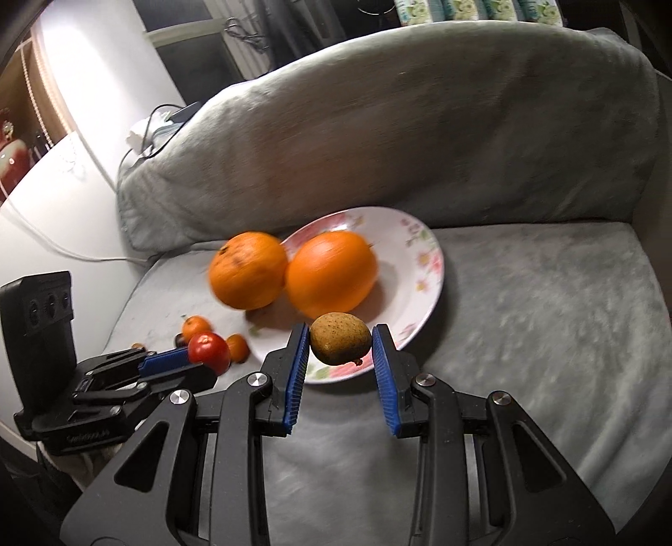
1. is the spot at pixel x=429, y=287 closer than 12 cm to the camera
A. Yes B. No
B
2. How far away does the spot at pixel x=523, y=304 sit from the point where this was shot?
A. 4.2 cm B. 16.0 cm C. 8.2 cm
B
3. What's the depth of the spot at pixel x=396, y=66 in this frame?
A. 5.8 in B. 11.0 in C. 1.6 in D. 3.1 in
A
